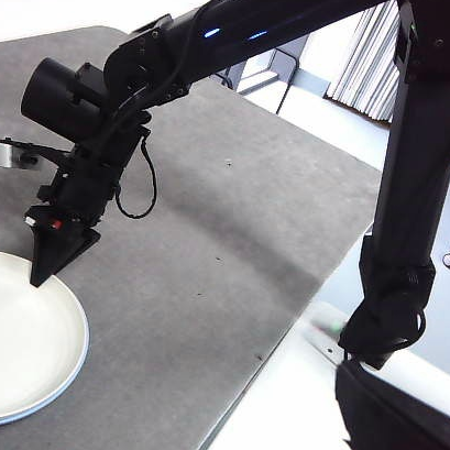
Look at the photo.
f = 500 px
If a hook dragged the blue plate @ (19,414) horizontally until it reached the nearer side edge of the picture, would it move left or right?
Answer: left
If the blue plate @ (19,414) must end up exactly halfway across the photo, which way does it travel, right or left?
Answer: right
